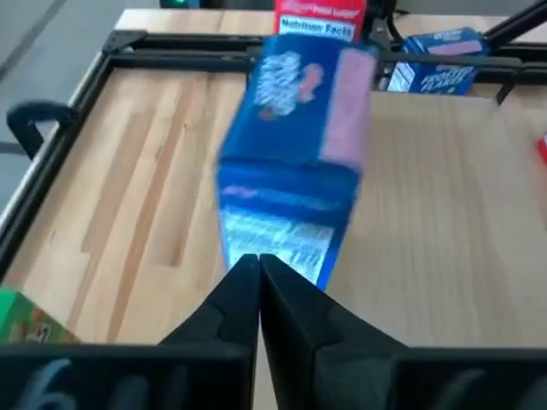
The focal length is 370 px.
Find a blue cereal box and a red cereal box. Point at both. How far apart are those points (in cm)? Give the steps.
Blue cereal box: pixel (290, 155), depth: about 10.4 cm
Red cereal box: pixel (331, 18), depth: about 17.7 cm
Offset in the image plane: about 8.3 cm
Depth offset = 17.7 - 10.4 = 7.3 cm
Straight-line distance = sqrt(offset in the image plane^2 + depth offset^2) = sqrt(8.3^2 + 7.3^2) = 11.1 cm
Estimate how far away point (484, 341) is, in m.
0.187
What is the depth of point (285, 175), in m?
0.104
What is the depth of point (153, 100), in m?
0.543
